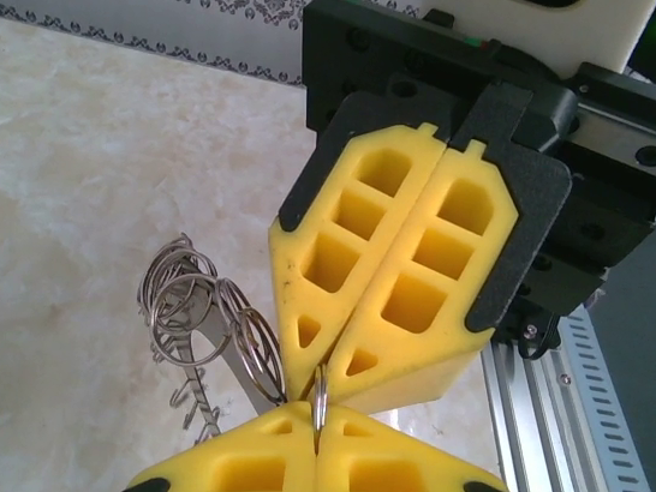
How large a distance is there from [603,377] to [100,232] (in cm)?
48.0

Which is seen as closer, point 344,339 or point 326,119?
point 344,339

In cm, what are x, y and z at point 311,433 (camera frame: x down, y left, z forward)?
(3.1, 0.3, 7.7)

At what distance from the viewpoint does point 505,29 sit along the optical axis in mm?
117

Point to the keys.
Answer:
(197, 382)

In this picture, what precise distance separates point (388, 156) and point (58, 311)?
1.119 feet

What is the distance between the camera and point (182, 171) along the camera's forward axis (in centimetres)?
48.1

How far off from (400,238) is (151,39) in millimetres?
690

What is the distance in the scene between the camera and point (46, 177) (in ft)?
1.422

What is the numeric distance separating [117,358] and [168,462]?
12.30 inches

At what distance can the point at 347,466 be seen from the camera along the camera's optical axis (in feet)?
0.224

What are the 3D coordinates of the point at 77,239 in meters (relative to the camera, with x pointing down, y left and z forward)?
(-0.006, 0.216, 0.400)

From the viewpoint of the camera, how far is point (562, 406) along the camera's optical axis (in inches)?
16.27

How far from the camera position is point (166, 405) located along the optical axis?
33.2 cm

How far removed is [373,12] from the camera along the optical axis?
12.1 cm

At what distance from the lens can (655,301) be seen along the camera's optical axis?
531 mm

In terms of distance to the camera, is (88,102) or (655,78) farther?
(88,102)

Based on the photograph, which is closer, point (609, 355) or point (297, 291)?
point (297, 291)
